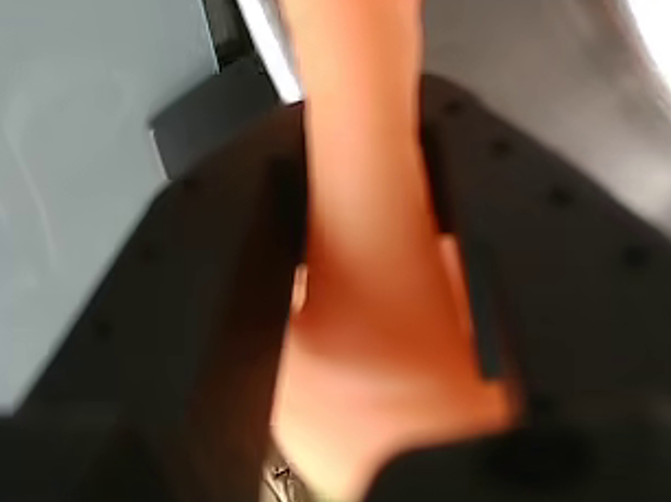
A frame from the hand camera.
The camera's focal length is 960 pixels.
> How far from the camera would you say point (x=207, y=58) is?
Roughly 48.7 centimeters from the viewpoint.
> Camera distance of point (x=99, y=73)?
It's roughly 45.3 centimeters from the lens.
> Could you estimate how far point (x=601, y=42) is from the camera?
It's about 24.3 centimeters away.
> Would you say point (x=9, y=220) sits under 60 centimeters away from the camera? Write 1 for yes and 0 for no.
1
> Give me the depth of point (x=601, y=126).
Approximately 24.1 centimeters.
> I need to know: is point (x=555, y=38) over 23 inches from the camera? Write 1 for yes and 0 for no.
0
